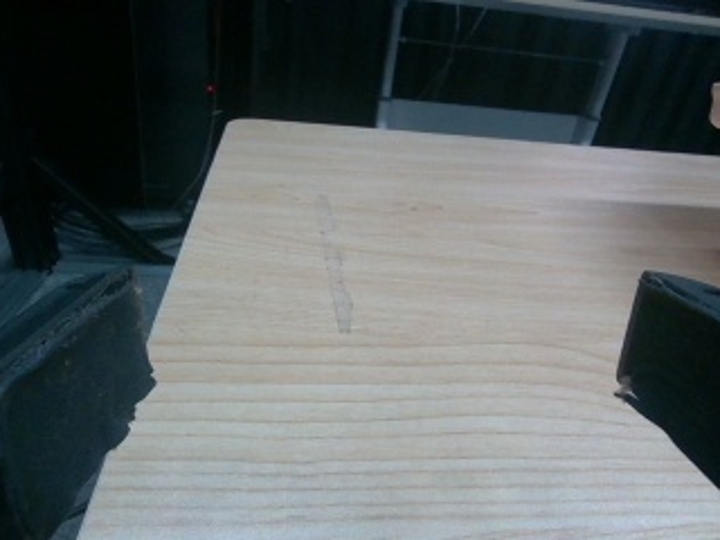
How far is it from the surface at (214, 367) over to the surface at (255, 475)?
53 mm

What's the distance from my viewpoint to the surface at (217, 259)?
254 mm

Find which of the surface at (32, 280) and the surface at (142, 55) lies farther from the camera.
the surface at (142, 55)

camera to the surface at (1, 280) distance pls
1006 mm

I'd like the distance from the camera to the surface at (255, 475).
148 mm

